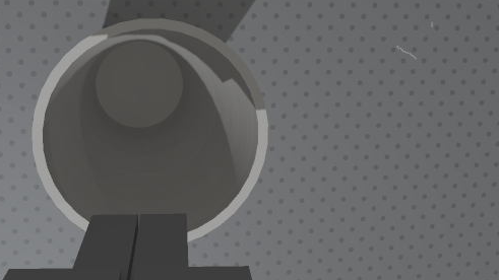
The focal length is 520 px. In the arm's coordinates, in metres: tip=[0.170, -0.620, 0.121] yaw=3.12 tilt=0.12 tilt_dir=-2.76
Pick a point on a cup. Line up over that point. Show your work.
Cup: at (150, 126)
Spot straight below the gripper: (130, 125)
Error right in the picture ≈ 0.011 m
Error up in the picture ≈ -0.001 m
Picture right, in the arm's axes = (cos(yaw), sin(yaw)) = (cos(3.12), sin(3.12)) = (-1.000, 0.022)
Picture up, in the arm's axes = (-sin(yaw), cos(yaw)) = (-0.022, -1.000)
Move = error right × picture right + error up × picture up = 0.011 × (-1.000, 0.022) + (-0.001) × (-0.022, -1.000) = (-0.011, 0.001) m
New position = tip + move = (0.170, -0.620) + (-0.011, 0.001) = (0.159, -0.619) m
Length of the move = √((-0.011)² + 0.001²) = 0.011 m
Already lined up (within 0.02 m)? 0.011 < 0.02, so yes
